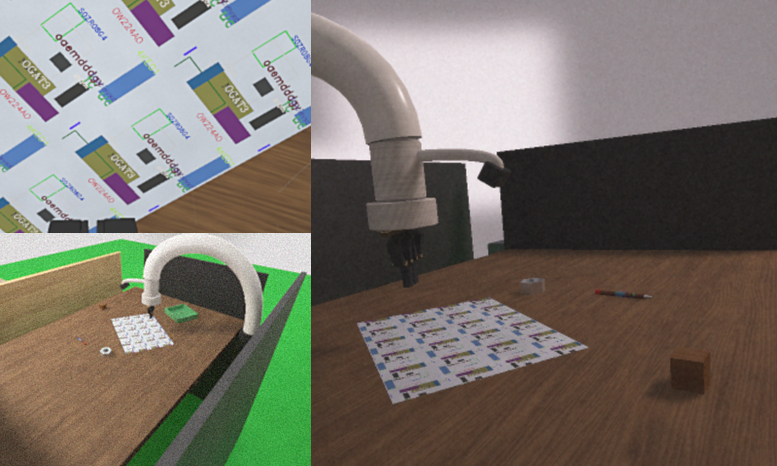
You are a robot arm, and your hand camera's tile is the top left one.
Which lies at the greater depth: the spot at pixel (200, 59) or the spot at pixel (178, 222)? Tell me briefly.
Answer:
Looks like the spot at pixel (178, 222).
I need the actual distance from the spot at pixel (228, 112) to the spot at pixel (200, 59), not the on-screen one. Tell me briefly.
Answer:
About 0.027 m, straight-line.
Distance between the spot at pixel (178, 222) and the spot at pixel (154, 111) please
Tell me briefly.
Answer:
Roughly 0.060 m in a straight line.
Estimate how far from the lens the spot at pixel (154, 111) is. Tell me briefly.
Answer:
Maybe 0.221 m.
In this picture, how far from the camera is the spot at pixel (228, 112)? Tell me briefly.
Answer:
0.223 m from the camera.
